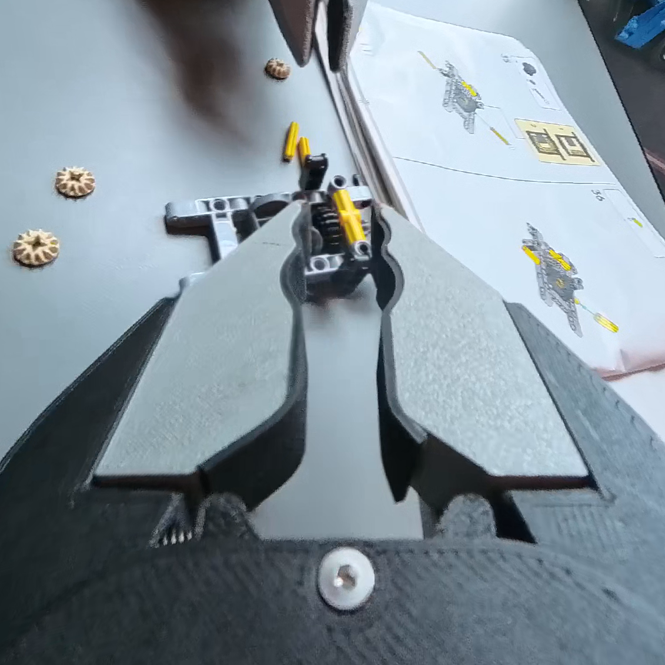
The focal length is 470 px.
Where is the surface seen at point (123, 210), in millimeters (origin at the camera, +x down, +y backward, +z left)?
(-47, -174, 79)

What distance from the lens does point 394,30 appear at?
28.2cm

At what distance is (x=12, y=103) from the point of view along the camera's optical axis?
0.172 metres

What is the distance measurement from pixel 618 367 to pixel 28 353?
0.786ft

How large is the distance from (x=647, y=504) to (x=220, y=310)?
7.3cm

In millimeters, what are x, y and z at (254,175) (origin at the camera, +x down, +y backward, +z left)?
(-72, -203, 35)

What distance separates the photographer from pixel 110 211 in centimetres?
17.2

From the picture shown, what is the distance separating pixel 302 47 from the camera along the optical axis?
17.9 centimetres

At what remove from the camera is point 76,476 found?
0.068 metres

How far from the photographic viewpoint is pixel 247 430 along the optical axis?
0.073m

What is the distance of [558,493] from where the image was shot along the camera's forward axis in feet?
0.218

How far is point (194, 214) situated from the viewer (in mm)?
175

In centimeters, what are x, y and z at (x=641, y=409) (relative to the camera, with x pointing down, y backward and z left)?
(3.4, -23.2, -14.6)

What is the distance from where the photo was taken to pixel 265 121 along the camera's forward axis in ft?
0.711
